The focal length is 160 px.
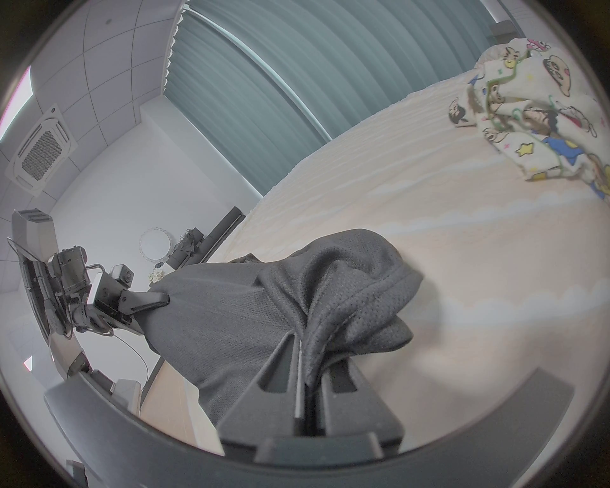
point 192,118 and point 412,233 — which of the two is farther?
point 192,118

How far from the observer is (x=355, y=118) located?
1152mm

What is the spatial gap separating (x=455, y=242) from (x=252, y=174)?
8.627 ft

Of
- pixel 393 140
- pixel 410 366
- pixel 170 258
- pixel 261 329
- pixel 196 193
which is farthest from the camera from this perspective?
pixel 196 193

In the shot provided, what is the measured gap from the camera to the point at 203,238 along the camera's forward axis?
2.153m

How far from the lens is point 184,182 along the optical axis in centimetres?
197.1

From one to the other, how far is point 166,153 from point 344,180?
9.174 ft

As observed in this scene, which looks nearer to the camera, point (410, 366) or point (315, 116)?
point (410, 366)

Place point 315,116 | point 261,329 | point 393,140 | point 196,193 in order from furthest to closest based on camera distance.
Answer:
point 196,193, point 315,116, point 393,140, point 261,329

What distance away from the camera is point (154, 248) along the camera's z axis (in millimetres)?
1794

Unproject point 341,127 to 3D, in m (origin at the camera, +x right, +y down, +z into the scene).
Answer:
(0.332, -1.058, 1.275)

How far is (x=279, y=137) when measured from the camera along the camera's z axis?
162.5 centimetres

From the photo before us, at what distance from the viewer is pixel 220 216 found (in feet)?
7.545

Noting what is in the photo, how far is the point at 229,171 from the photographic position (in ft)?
7.601

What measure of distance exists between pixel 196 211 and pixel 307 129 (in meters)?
1.854

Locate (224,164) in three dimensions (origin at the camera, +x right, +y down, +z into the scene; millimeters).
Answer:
(-1254, -1252, 2255)

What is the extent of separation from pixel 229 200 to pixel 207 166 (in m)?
0.634

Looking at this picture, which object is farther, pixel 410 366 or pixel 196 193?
pixel 196 193

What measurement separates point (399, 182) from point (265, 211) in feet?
1.994

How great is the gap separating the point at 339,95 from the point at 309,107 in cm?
30.3

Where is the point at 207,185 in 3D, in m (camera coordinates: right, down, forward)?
(-1.444, -0.884, 2.154)

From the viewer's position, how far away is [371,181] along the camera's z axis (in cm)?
23.8

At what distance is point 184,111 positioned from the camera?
5.674 feet
